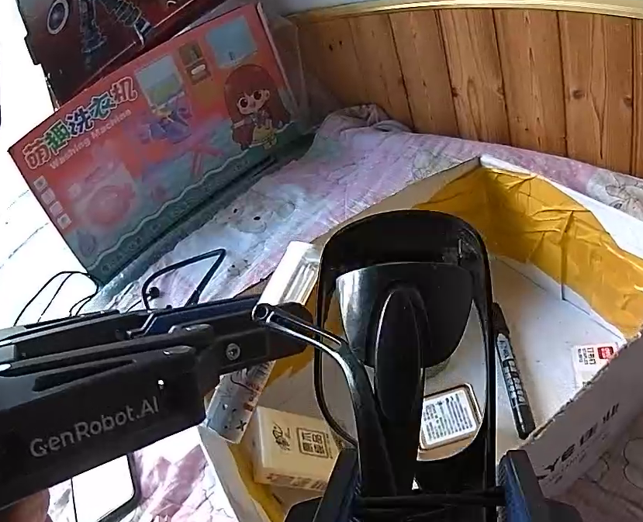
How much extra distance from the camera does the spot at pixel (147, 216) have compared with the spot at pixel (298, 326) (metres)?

0.567 meters

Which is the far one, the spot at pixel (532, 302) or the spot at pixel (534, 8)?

the spot at pixel (534, 8)

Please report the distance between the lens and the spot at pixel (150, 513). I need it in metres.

0.354 meters

